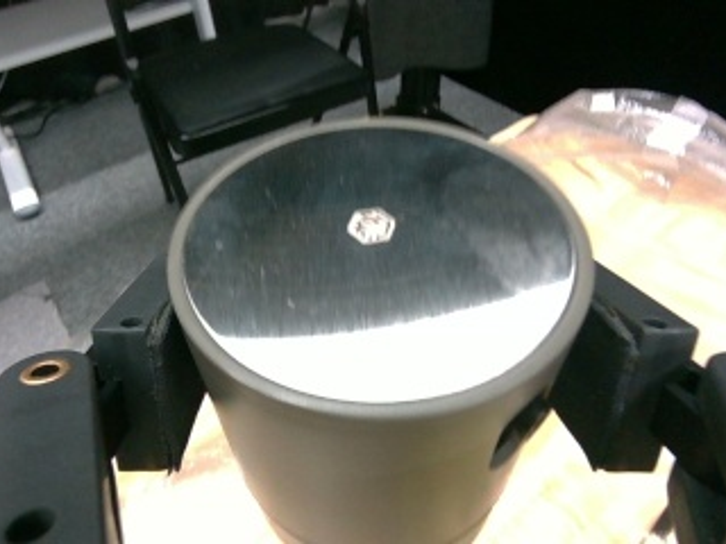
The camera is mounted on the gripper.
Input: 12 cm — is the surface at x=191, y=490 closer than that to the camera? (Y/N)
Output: N
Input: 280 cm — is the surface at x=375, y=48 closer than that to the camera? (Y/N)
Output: Y
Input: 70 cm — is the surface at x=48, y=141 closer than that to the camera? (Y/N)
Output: N
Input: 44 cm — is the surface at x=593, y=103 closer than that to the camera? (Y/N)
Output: Y
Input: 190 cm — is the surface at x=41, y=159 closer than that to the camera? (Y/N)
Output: Y
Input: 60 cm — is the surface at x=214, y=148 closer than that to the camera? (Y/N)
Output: N
